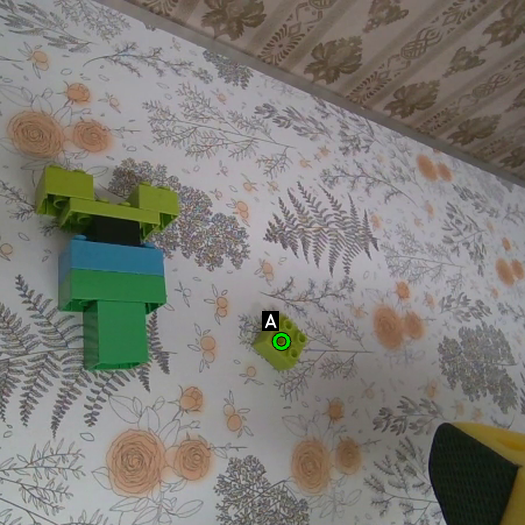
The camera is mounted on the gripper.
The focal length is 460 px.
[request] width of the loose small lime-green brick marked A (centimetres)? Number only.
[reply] 3.8
